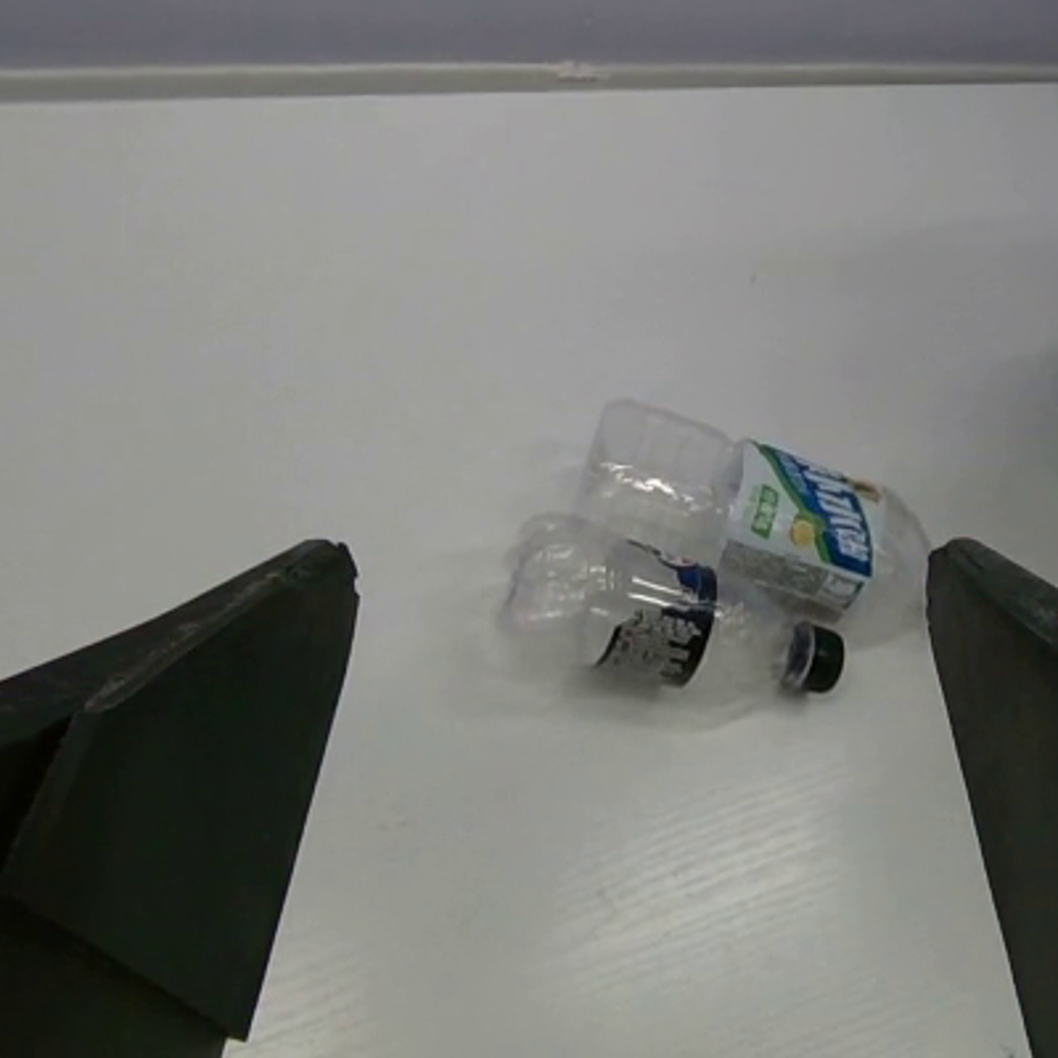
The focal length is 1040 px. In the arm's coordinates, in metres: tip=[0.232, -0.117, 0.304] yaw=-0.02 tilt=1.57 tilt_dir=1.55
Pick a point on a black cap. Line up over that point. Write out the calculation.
Black cap: pixel (818, 649)
Going straight down, the gripper lands at: (470, 984)
Gap right in the image: about 0.136 m
Gap up in the image: about 0.136 m
Image right, in the arm's axes = (cos(yaw), sin(yaw)) = (cos(-0.02), sin(-0.02)) = (1.000, -0.020)
Image up, in the arm's axes = (-sin(yaw), cos(yaw)) = (0.020, 1.000)
Move = gap right * image right + gap up * image up = 0.136 * (1.000, -0.020) + 0.136 * (0.020, 1.000) = (0.139, 0.133) m
New position = tip + move = (0.232, -0.117) + (0.139, 0.133) = (0.371, 0.016) m
Distance to move = sqrt(0.139^2 + 0.133^2) = 0.192 m
Lined up before moving (within 0.02 m)? 0.192 >= 0.02, so no
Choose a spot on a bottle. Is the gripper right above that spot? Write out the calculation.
Bottle: pixel (823, 540)
Going straight down, the gripper lands at: (470, 984)
Gap right in the image: about 0.132 m
Gap up in the image: about 0.173 m
Image right, in the arm's axes = (cos(yaw), sin(yaw)) = (cos(-0.02), sin(-0.02)) = (1.000, -0.020)
Image up, in the arm's axes = (-sin(yaw), cos(yaw)) = (0.020, 1.000)
Move = gap right * image right + gap up * image up = 0.132 * (1.000, -0.020) + 0.173 * (0.020, 1.000) = (0.135, 0.170) m
New position = tip + move = (0.232, -0.117) + (0.135, 0.170) = (0.367, 0.053) m
Distance to move = sqrt(0.135^2 + 0.170^2) = 0.217 m
Lined up (within 0.02 m)? 0.217 >= 0.02, so no
